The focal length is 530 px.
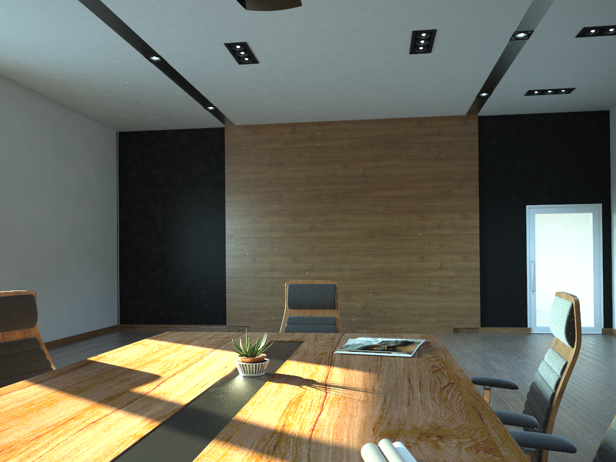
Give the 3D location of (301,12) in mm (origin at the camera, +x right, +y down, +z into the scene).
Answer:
(-68, -2396, 5261)

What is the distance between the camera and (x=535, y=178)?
29.5ft

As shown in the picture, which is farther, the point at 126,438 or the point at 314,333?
the point at 314,333

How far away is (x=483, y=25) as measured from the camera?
559 centimetres

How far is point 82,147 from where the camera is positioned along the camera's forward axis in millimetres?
8869

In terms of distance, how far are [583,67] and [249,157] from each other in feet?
17.6

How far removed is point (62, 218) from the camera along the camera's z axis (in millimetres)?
8294

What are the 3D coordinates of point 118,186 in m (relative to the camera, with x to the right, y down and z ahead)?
(-3.55, -1.30, 10.00)

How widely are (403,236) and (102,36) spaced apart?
555cm

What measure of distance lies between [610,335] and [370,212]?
14.4 ft

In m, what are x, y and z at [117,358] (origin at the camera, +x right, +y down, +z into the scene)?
(-0.94, 0.51, 2.64)

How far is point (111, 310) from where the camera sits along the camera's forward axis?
9.76 meters

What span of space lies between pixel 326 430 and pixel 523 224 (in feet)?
27.6

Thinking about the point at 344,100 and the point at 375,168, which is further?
the point at 375,168

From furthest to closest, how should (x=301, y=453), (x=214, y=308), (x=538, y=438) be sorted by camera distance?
(x=214, y=308)
(x=538, y=438)
(x=301, y=453)

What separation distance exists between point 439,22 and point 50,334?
677cm

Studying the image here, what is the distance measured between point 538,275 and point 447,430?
27.2 ft

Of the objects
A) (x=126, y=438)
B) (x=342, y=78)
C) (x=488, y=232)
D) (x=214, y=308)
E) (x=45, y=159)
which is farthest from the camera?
(x=214, y=308)

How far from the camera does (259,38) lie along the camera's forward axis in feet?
19.2

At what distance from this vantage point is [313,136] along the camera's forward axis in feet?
30.9

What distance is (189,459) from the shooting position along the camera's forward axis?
1290 mm

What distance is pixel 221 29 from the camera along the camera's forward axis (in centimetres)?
563

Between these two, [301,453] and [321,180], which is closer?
[301,453]
